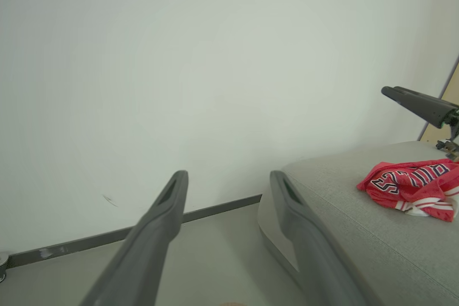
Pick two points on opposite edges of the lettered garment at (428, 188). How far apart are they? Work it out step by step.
True span ≈ 12.0 cm
Endpoints: (426, 160), (430, 216)
Span in pixels = √((430 - 426)² + (216 - 160)²) = 56 px
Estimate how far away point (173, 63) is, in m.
0.57
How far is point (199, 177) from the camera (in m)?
0.78
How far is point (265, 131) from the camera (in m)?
0.84
